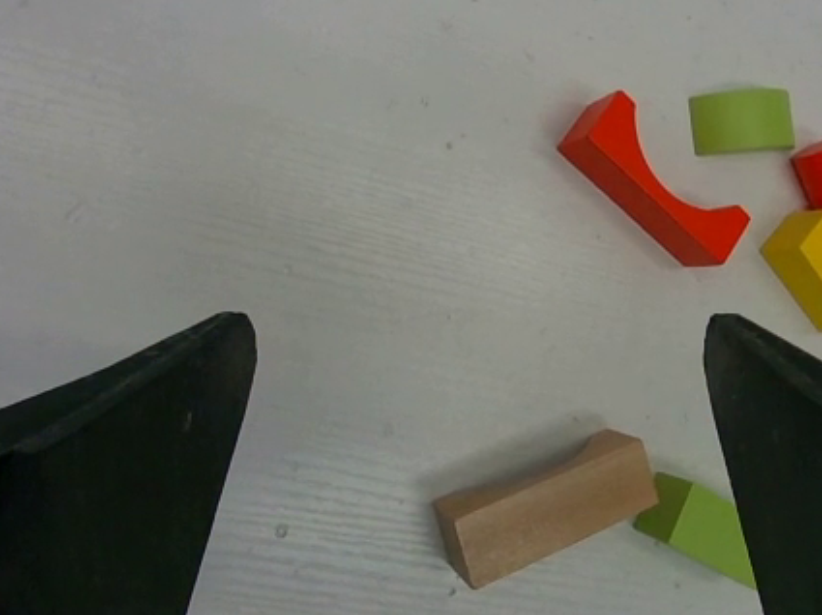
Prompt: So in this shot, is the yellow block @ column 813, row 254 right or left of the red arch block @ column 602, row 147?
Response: Right

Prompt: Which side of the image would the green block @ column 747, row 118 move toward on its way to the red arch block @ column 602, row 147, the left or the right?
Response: Left

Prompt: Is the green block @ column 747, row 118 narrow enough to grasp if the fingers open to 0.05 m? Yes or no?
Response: Yes

